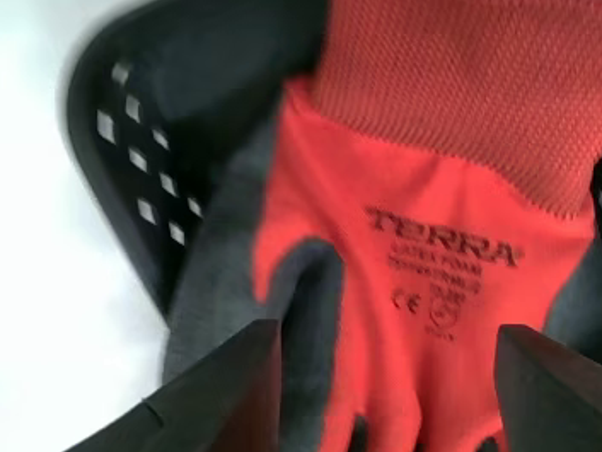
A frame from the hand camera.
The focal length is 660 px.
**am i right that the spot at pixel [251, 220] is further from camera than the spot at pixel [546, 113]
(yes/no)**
Yes

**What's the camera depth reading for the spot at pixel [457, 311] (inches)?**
Approx. 6.9 inches

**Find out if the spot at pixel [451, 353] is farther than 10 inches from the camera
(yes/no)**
No

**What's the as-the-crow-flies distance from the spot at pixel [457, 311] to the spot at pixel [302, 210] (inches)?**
Approx. 2.0 inches

